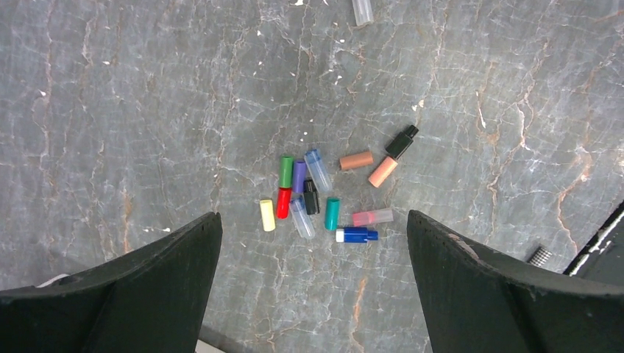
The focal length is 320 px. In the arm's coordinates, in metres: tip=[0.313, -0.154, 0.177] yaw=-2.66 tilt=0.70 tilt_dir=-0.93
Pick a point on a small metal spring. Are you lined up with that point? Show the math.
Small metal spring: pixel (540, 257)
Spot straight below the gripper: (336, 163)
Error right in the picture ≈ 0.199 m
Error up in the picture ≈ -0.088 m
Picture right, in the arm's axes = (cos(yaw), sin(yaw)) = (cos(-2.66), sin(-2.66)) = (-0.886, -0.463)
Picture up, in the arm's axes = (-sin(yaw), cos(yaw)) = (0.463, -0.886)
Move = error right · picture right + error up · picture up = 0.199 · (-0.886, -0.463) + (-0.088) · (0.463, -0.886) = (-0.217, -0.014) m
New position = tip + move = (0.313, -0.154) + (-0.217, -0.014) = (0.096, -0.168) m
Length of the move = √((-0.217)² + (-0.014)²) = 0.217 m
Lined up (within 0.02 m)? 0.217 ≥ 0.02, so no
